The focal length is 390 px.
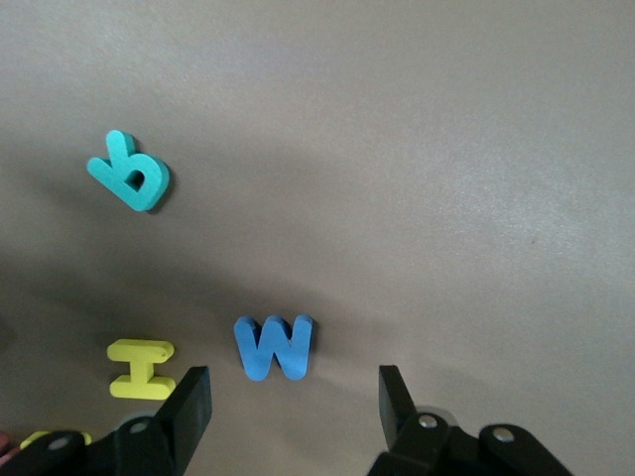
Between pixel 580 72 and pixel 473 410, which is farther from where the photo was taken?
pixel 473 410

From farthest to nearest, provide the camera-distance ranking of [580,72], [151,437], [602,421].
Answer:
[602,421] > [580,72] > [151,437]

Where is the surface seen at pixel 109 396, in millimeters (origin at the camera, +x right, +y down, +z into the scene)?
(-114, 85, 207)

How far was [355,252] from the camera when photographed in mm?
189

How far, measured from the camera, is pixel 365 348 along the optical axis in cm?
19.6

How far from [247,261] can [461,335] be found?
0.11 m

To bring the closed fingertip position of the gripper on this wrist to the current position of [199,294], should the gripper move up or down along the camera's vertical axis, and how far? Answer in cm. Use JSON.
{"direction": "up", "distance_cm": 3.2}

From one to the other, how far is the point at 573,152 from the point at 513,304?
77mm

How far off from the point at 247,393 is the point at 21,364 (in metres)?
0.12

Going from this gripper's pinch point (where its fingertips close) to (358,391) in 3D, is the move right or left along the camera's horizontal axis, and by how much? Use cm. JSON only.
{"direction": "right", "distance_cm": 3.1}

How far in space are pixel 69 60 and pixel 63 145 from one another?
0.04 meters

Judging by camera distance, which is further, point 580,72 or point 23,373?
point 23,373

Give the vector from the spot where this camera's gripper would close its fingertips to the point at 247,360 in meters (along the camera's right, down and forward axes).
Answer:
(-0.025, 0.001, 0.028)

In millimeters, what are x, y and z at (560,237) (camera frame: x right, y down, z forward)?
(115, -1, 182)

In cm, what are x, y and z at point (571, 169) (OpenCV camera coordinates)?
(11.7, -3.3, 17.8)

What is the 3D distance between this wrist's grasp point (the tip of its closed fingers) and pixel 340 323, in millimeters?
41

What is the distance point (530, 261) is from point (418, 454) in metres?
0.13

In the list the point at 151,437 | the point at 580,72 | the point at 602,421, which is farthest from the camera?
the point at 602,421

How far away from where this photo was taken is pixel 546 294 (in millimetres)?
187

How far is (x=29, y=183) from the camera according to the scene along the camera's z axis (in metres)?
0.19

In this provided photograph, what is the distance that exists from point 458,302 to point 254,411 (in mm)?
121

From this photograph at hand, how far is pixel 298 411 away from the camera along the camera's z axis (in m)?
0.20

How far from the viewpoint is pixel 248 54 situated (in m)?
0.18

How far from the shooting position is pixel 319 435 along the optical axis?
0.20 m

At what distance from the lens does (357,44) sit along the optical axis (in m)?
0.17

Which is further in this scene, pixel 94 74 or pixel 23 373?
pixel 23 373

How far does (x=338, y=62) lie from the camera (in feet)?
0.58
